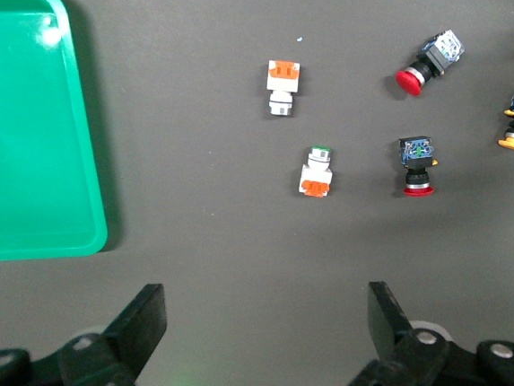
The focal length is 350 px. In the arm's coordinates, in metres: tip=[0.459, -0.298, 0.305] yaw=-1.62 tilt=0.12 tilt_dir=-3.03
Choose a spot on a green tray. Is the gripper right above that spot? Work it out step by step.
Green tray: at (40, 135)
Where the gripper would land: (277, 172)
Offset right in the image ≈ -0.305 m
Offset up in the image ≈ 0.057 m
Image right, in the arm's axes = (cos(yaw), sin(yaw)) = (cos(-1.62), sin(-1.62)) = (-0.049, -0.999)
Image up, in the arm's axes = (-sin(yaw), cos(yaw)) = (0.999, -0.049)
Move = offset right × image right + offset up × image up = -0.305 × (-0.049, -0.999) + 0.057 × (0.999, -0.049) = (0.072, 0.302) m
Goal = tip + move = (0.459, -0.298) + (0.072, 0.302) = (0.531, 0.004) m
Distance to move = √(0.072² + 0.302²) = 0.310 m
Lined up (within 0.02 m)? 0.310 ≥ 0.02, so no
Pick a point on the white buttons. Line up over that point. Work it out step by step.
White buttons: at (283, 87)
Where the gripper would land: (277, 172)
Offset right in the image ≈ 0.010 m
Offset up in the image ≈ 0.110 m
Image right, in the arm's axes = (cos(yaw), sin(yaw)) = (cos(-1.62), sin(-1.62)) = (-0.049, -0.999)
Image up, in the arm's axes = (-sin(yaw), cos(yaw)) = (0.999, -0.049)
Move = offset right × image right + offset up × image up = 0.010 × (-0.049, -0.999) + 0.110 × (0.999, -0.049) = (0.109, -0.015) m
Goal = tip + move = (0.459, -0.298) + (0.109, -0.015) = (0.568, -0.313) m
Distance to move = √(0.109² + (-0.015)²) = 0.110 m
Lined up already (within 0.02 m)? 0.110 ≥ 0.02, so no
